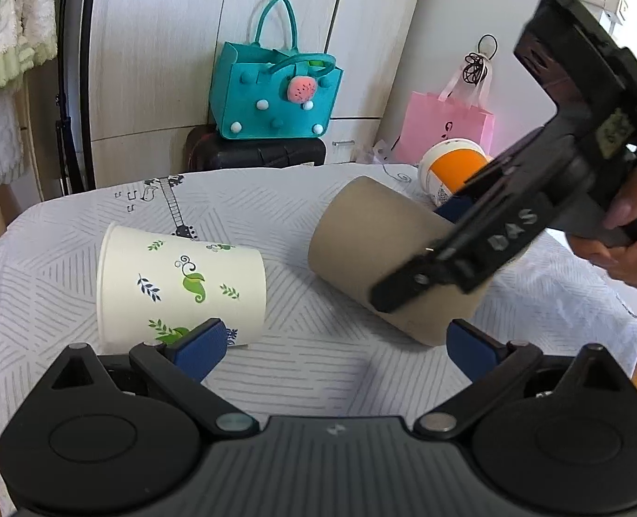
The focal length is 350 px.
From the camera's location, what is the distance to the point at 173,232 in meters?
0.243

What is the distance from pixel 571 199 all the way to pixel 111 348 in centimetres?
19.7

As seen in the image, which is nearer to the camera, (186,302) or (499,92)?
(186,302)

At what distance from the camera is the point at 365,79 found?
105.9cm

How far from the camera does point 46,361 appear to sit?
13.7 cm

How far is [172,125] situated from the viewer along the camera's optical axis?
79.5 centimetres

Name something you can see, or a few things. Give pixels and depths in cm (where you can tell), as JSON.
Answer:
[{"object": "white patterned tablecloth", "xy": [329, 363], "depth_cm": 19.1}, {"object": "tan cylindrical metal cup", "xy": [390, 265]}, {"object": "white leaf-printed paper cup", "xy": [181, 288], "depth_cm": 14.0}]

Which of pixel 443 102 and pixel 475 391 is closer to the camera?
pixel 475 391

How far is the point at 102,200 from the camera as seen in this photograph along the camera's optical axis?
0.245 metres

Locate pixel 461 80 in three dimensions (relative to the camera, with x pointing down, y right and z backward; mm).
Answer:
(-536, 429, -880)

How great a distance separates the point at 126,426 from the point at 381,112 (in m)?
1.323

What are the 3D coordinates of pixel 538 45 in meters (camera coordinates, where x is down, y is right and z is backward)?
(-0.096, 0.099, -0.111)

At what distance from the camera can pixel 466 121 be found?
873 mm

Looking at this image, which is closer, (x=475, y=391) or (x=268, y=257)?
(x=475, y=391)

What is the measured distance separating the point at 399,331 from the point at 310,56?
2.244ft

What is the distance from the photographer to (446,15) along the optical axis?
0.891 m

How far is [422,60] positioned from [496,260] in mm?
1186

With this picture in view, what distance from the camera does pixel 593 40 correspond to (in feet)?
0.277
